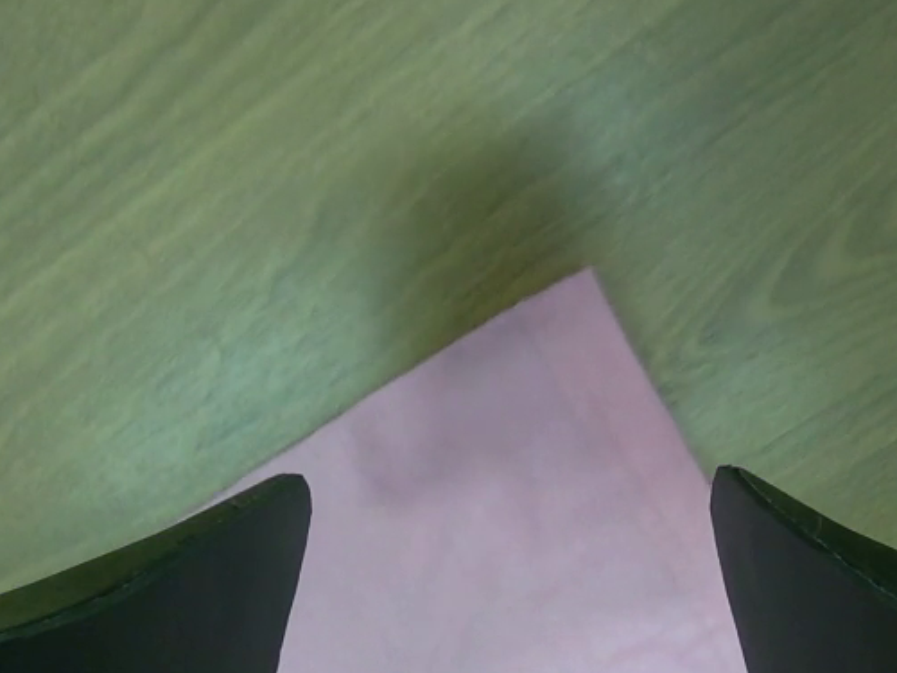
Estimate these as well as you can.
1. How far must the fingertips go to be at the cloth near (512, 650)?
~9.6 centimetres
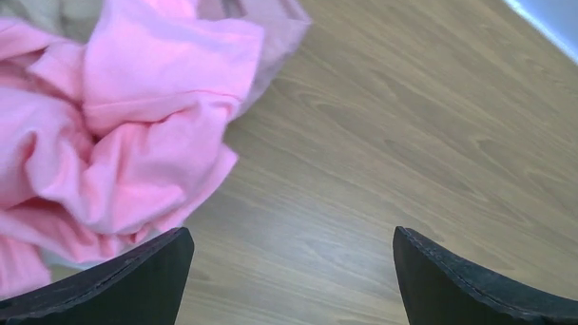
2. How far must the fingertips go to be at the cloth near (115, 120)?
~14.9 centimetres
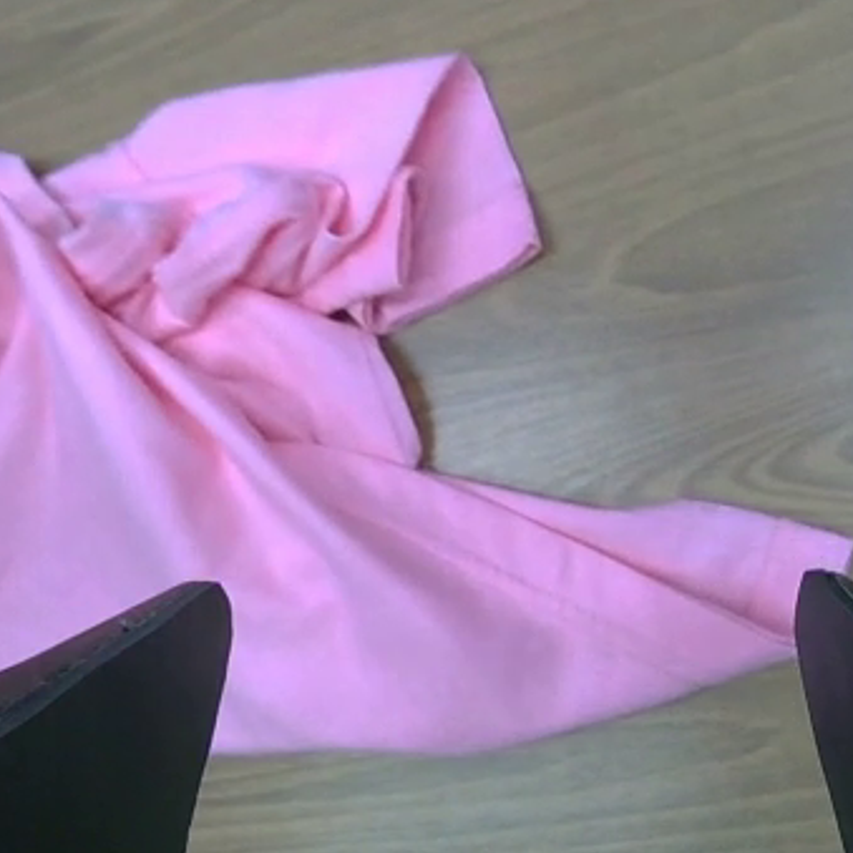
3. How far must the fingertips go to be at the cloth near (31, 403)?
~25.9 centimetres
